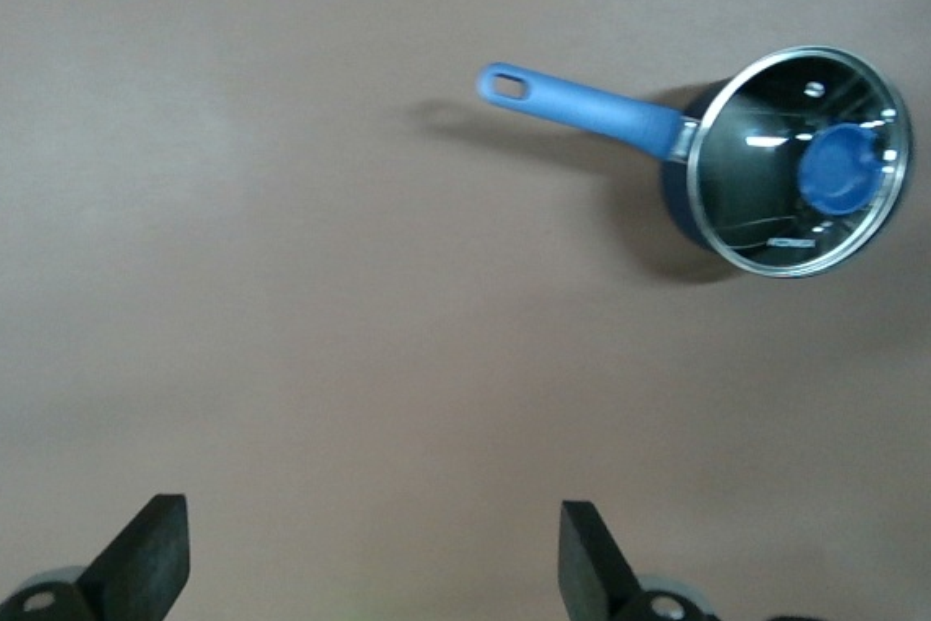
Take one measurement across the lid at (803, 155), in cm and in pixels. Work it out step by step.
Real span ≈ 16.8 cm
Edges: (717, 251), (877, 74)
Span in the image = √((877 - 717)² + (251 - 74)²) = 239 px
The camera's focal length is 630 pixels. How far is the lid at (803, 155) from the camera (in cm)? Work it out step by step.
Distance from the camera = focal length · real span / span in the image = 630 · 16.8 / 239 = 44.3 cm
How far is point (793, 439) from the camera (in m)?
0.617
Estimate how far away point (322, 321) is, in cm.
59.1
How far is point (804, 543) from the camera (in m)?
0.642
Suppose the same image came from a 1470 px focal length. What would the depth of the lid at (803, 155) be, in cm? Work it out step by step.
Distance from the camera = focal length · real span / span in the image = 1470 · 16.8 / 239 = 103.3 cm
